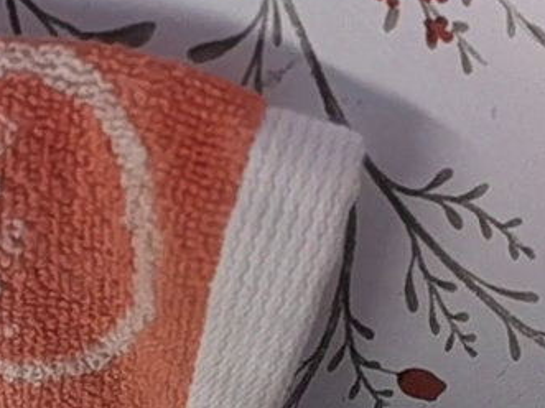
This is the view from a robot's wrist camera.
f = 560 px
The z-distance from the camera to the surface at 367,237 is 8.1 centimetres.
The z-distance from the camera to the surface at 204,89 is 7.0 centimetres.
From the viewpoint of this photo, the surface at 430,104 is 7.6 centimetres away.
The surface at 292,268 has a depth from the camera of 7.1 centimetres.
